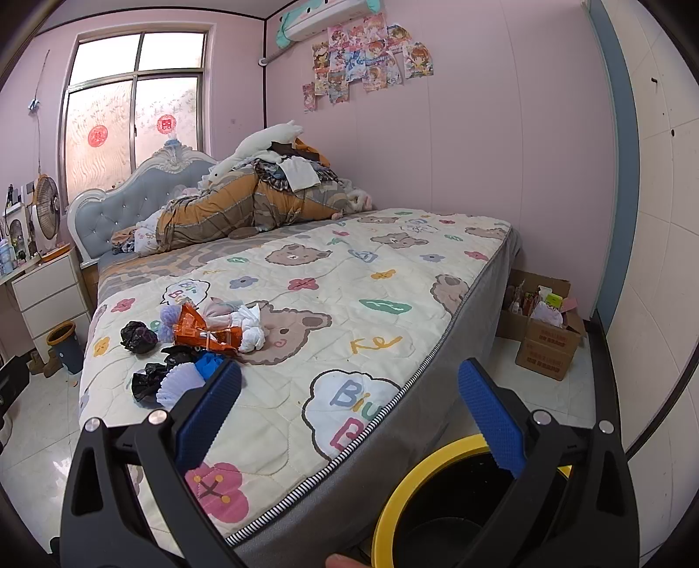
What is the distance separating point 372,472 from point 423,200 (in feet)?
5.516

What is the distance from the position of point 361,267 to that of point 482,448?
0.571m

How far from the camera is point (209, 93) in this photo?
70.52 inches

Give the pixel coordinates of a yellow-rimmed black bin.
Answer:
(437,503)

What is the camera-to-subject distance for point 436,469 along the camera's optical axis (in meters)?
0.239

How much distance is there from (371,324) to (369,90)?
1.866m

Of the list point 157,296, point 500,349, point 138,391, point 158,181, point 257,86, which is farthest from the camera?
point 257,86

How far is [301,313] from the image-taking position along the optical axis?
20.30 inches

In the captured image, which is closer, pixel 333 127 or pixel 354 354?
pixel 354 354

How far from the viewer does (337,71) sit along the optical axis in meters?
1.659

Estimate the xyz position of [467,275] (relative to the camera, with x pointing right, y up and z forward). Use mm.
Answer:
(309, 22, 671)

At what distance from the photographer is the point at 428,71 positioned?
128.1 centimetres

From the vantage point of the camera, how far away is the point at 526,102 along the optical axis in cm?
101.3

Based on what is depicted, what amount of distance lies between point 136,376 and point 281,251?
2.370ft

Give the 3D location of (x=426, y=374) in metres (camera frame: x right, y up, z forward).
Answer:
(0.116, -0.139, 0.385)

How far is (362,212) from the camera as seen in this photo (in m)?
1.788

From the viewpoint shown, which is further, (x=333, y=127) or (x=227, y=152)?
(x=227, y=152)

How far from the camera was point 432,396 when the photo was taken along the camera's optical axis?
1.361ft
